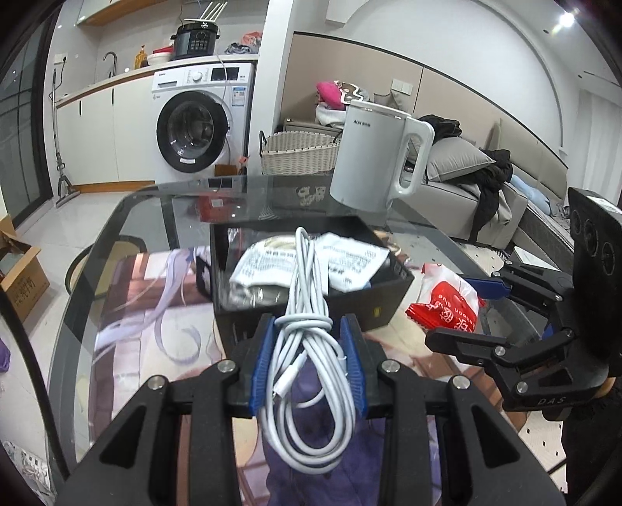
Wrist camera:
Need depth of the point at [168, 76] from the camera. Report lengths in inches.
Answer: 33.9 in.
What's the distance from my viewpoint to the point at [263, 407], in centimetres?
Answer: 8.2 cm.
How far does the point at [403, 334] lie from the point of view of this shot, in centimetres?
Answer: 24.7 cm.
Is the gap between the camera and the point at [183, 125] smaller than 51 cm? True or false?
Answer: False.
